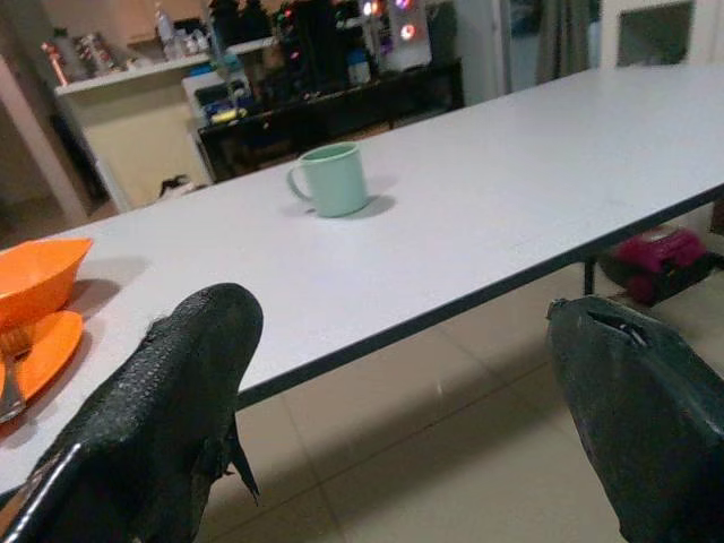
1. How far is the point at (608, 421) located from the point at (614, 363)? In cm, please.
1.0
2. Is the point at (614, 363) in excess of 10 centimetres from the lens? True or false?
False.
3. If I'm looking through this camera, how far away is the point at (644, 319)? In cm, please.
7.5
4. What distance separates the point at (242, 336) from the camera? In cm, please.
9.1
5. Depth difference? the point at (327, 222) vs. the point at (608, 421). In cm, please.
49.7
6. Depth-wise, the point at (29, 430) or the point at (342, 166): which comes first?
point at (29, 430)
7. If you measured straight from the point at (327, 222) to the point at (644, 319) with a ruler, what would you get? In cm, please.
51.3
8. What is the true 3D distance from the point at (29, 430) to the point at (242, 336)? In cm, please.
33.1
